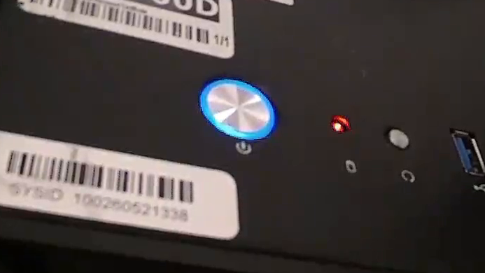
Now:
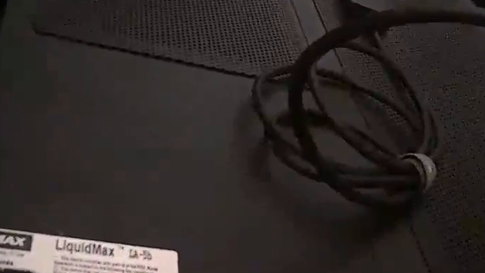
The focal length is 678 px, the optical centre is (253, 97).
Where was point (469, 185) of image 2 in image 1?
out of view
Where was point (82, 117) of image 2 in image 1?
out of view
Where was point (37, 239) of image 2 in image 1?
out of view
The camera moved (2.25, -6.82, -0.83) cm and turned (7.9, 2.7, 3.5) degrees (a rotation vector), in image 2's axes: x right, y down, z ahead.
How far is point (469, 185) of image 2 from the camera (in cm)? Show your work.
Match in image 1: out of view, so can't triangulate
Depth by eye ≈ 31.6 cm
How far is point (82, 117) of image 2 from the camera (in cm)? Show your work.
Match in image 1: out of view, so can't triangulate
Depth by eye ≈ 26.1 cm
